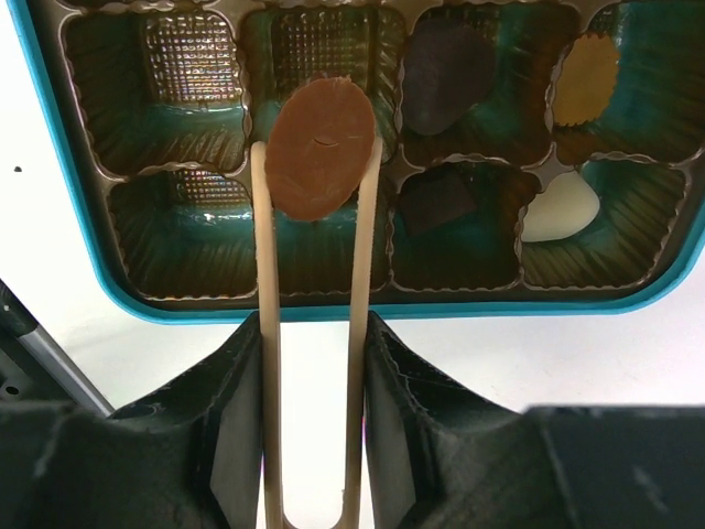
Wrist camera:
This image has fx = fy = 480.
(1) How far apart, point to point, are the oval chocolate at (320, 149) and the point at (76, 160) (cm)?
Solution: 6.7 cm
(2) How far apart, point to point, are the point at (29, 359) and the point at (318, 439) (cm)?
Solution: 16.1 cm
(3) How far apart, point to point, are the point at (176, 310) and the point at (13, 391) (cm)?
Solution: 15.2 cm
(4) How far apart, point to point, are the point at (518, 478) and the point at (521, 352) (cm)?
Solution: 22.2 cm
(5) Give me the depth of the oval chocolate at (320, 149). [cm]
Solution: 11.1 cm
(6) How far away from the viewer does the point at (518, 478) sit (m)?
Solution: 0.041 m
